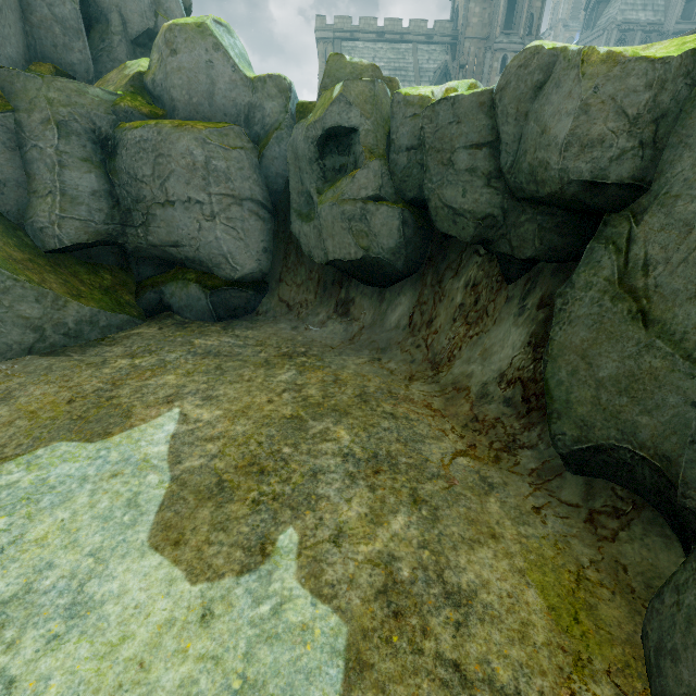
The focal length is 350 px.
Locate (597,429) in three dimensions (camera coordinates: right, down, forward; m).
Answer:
(3.43, 1.11, 4.78)

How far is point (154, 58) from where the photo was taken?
430 inches

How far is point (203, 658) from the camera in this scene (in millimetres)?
3436

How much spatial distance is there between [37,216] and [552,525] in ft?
46.7

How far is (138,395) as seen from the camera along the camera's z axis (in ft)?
25.2

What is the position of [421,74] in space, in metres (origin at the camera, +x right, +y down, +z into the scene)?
(8.66, -32.27, 41.06)

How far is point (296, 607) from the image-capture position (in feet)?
12.7

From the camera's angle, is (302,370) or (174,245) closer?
(302,370)

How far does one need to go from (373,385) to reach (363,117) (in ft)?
21.9

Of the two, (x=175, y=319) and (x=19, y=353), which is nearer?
(x=19, y=353)

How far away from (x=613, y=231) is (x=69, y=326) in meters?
12.8

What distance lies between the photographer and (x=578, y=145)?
15.4ft

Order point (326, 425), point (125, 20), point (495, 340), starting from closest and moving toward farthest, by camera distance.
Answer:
point (326, 425)
point (495, 340)
point (125, 20)

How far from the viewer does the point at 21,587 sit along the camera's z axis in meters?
4.00

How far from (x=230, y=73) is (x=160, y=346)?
878 centimetres

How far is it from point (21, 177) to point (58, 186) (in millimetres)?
1291

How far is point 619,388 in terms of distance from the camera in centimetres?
461

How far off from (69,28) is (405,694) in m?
19.7

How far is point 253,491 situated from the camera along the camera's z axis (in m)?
5.33

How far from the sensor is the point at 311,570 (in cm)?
425

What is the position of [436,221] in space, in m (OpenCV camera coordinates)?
(2.07, -2.96, 8.12)

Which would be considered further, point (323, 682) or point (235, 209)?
point (235, 209)

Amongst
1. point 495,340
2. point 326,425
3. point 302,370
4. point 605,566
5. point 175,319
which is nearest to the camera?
point 605,566
